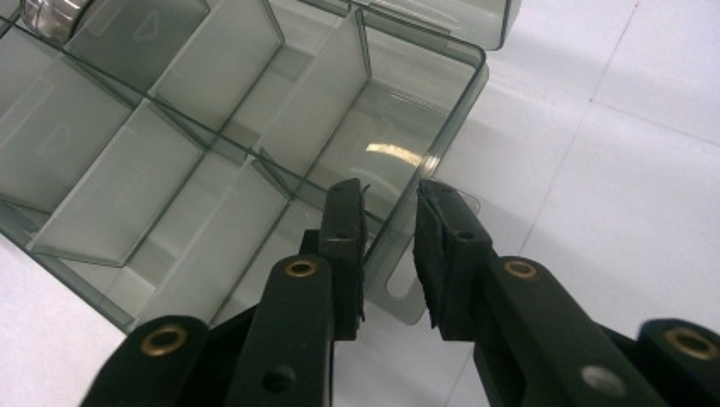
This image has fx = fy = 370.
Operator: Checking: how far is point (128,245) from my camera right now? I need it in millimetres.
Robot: 152
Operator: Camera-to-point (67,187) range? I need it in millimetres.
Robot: 165
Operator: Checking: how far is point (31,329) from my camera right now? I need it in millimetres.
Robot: 154
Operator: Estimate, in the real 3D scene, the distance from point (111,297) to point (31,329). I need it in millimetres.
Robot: 37
